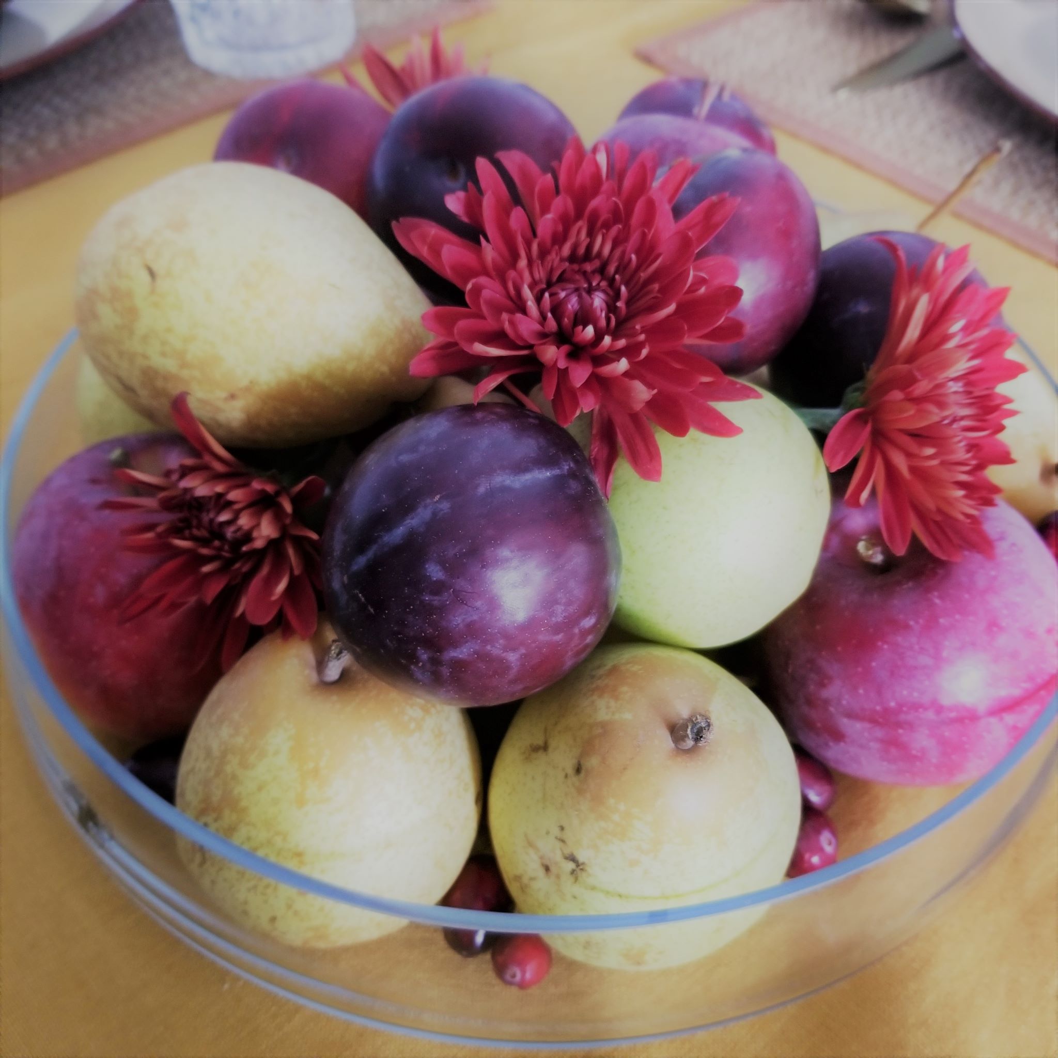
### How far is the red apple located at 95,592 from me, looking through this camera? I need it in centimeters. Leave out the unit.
32.0

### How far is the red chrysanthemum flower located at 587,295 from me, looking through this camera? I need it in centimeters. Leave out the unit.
28.9

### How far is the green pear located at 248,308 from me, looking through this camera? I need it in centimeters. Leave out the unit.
30.5

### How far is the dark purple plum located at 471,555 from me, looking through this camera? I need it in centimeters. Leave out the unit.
27.1

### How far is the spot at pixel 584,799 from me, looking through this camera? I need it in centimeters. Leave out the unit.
28.9

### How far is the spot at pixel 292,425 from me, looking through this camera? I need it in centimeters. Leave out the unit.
32.3

